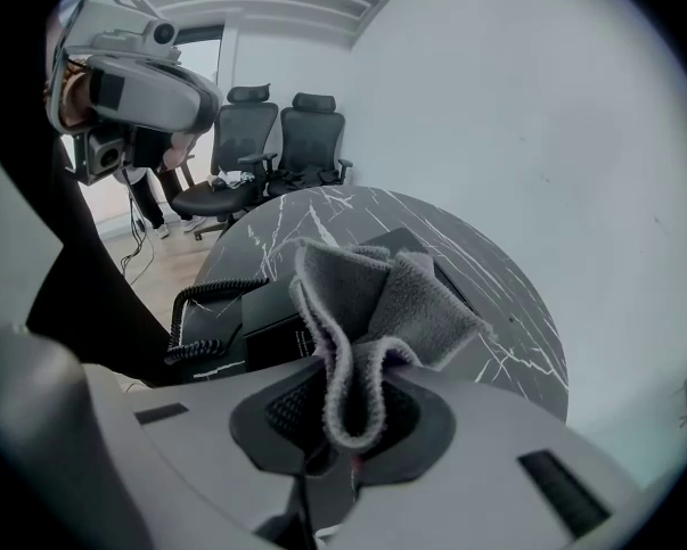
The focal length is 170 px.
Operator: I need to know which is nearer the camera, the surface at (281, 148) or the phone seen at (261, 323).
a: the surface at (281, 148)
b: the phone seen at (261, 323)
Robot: b
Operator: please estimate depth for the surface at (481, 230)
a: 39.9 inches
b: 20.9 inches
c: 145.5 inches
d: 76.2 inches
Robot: b
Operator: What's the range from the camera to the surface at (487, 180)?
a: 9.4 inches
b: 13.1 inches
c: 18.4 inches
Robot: c
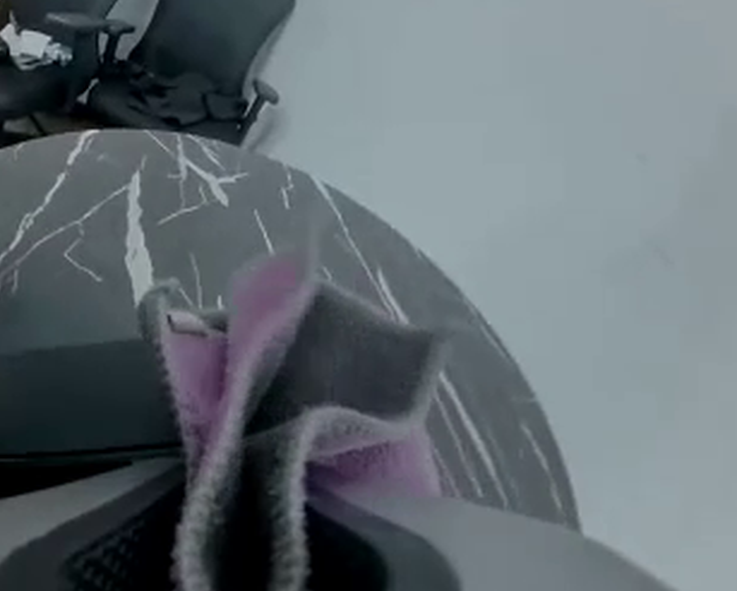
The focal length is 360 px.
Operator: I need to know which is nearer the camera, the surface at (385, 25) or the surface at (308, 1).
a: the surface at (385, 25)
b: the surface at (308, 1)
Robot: a
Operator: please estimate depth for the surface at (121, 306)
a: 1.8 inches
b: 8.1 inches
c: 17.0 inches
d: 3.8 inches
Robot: b
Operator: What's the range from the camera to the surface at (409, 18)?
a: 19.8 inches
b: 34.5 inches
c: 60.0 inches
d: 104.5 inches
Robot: b
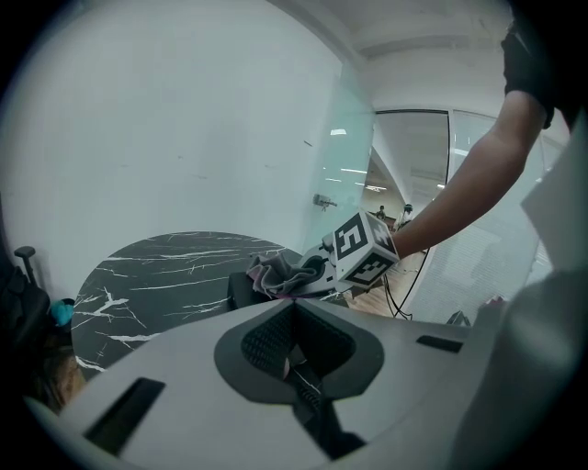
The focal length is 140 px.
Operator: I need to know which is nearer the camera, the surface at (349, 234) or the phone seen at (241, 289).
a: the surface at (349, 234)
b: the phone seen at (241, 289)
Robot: a
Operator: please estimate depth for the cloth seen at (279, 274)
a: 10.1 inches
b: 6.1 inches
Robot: a
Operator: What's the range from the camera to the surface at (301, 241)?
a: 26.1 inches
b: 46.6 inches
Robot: b
